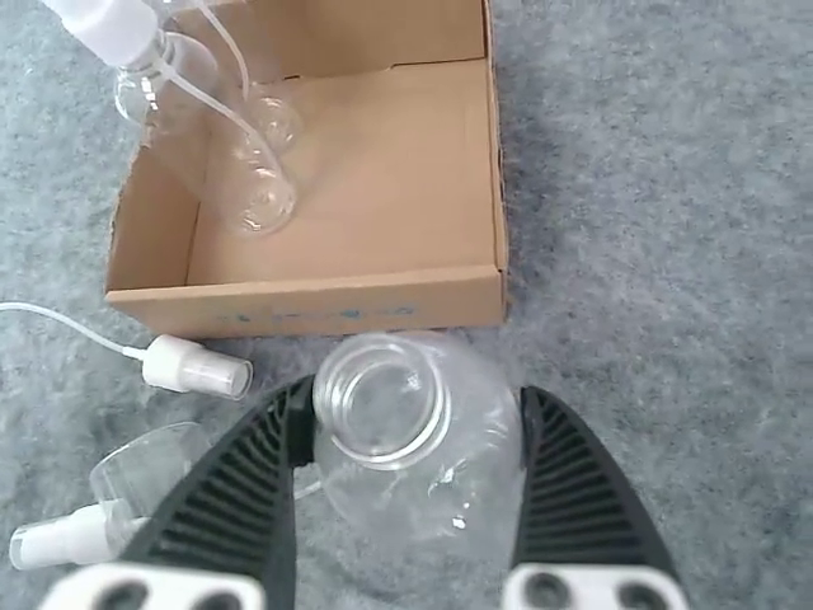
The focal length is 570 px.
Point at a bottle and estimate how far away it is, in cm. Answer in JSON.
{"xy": [419, 444], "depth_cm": 12.0}
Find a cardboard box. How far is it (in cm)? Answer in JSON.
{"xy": [394, 240], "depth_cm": 34.7}
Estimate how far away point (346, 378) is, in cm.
12.8
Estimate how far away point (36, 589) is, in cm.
29.8
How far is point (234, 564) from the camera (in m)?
0.085
